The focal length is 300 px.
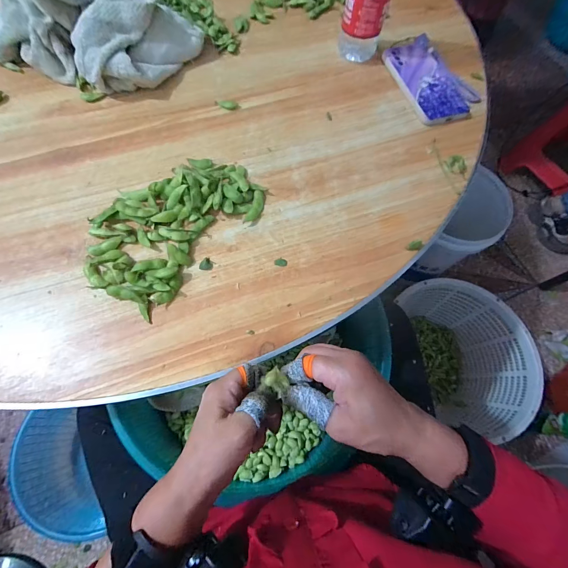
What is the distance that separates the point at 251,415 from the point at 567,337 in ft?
4.905

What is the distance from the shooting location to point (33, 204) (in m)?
0.365

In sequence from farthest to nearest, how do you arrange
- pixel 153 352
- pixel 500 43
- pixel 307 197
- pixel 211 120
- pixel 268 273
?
1. pixel 500 43
2. pixel 211 120
3. pixel 307 197
4. pixel 268 273
5. pixel 153 352

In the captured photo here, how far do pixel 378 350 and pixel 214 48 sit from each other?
54.5cm

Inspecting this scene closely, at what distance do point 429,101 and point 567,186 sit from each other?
1264 millimetres

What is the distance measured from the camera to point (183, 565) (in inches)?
8.63

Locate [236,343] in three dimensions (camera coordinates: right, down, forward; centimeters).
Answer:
(-5.0, 6.3, 31.4)

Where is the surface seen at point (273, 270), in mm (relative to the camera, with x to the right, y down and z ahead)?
(-12, -16, 345)

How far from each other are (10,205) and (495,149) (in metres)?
1.855

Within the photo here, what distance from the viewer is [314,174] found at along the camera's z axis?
15.65 inches

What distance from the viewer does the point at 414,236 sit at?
37.1 centimetres

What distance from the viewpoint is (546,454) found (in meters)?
1.016

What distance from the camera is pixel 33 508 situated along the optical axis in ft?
2.732

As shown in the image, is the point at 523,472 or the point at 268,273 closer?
the point at 523,472

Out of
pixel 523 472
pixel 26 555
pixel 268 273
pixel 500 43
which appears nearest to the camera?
pixel 523 472

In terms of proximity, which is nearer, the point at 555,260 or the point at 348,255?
the point at 348,255

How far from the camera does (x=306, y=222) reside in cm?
37.0

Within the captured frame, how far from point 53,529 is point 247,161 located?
1007 mm

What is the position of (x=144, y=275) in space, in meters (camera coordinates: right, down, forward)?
(-0.153, -0.010, 0.327)

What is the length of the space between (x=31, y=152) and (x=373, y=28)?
0.514 m

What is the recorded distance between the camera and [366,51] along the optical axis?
0.483m

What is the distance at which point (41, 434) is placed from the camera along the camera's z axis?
2.881 ft

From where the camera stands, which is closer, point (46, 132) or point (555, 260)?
point (46, 132)
